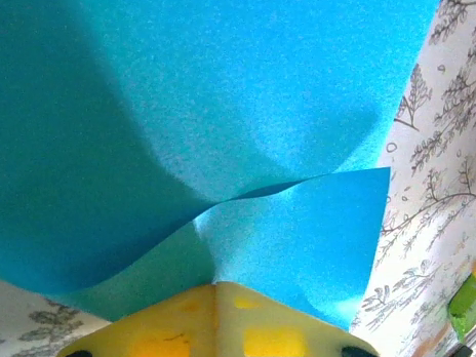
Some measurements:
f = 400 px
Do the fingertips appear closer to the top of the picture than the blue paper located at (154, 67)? no
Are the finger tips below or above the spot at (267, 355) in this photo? above
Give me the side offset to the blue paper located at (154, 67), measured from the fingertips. left by 1.0 centimetres
